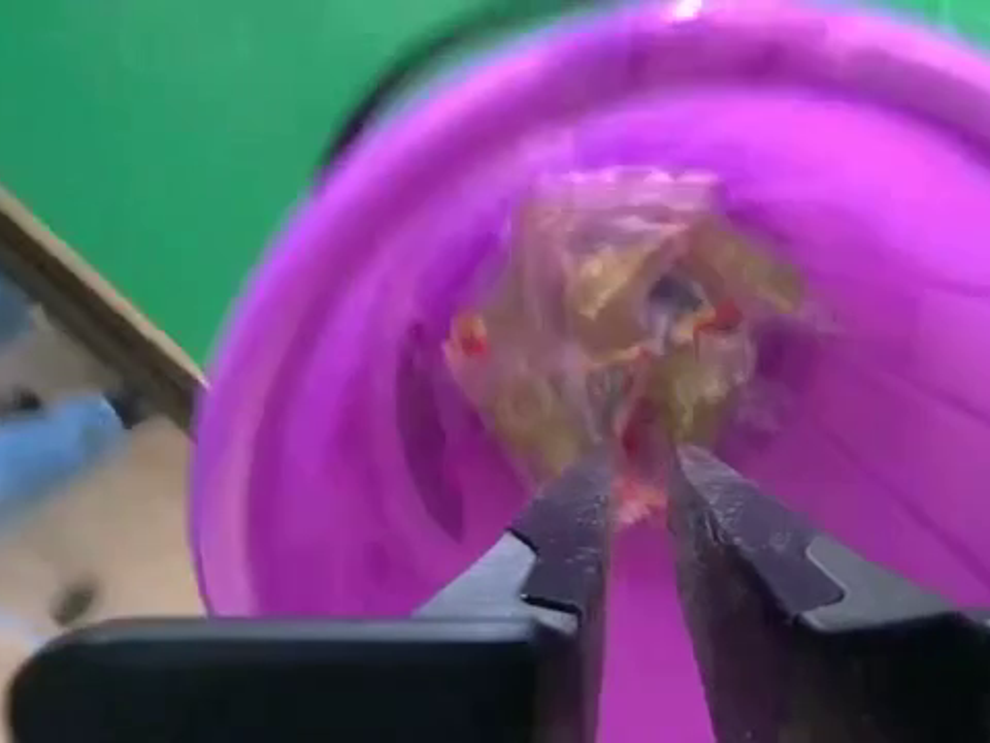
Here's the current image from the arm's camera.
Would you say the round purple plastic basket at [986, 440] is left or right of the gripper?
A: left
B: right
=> B
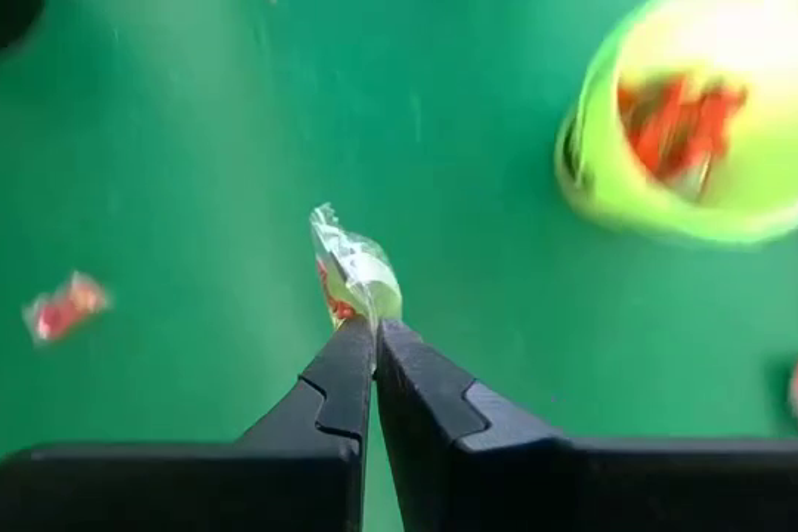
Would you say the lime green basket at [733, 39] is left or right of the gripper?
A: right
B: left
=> A
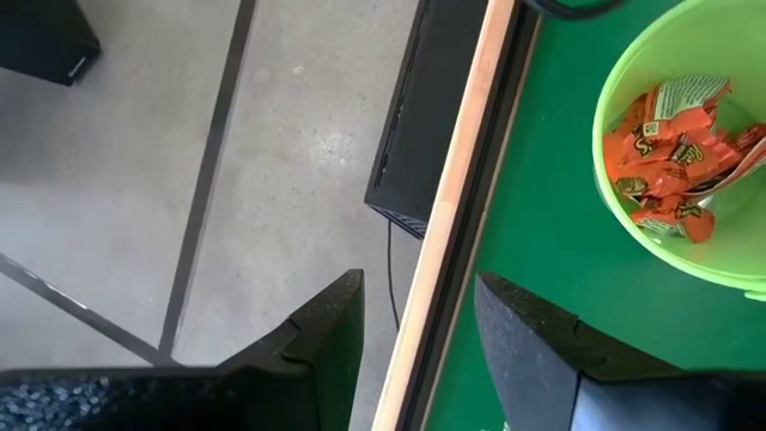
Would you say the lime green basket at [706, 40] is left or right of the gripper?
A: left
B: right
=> B
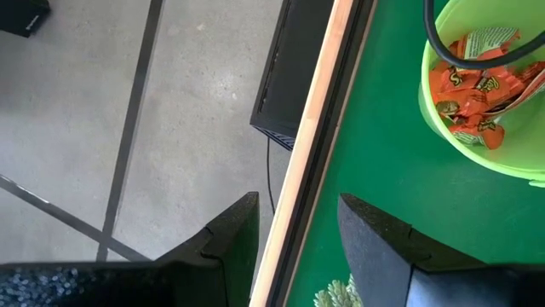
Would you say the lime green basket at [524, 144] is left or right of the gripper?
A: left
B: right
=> B
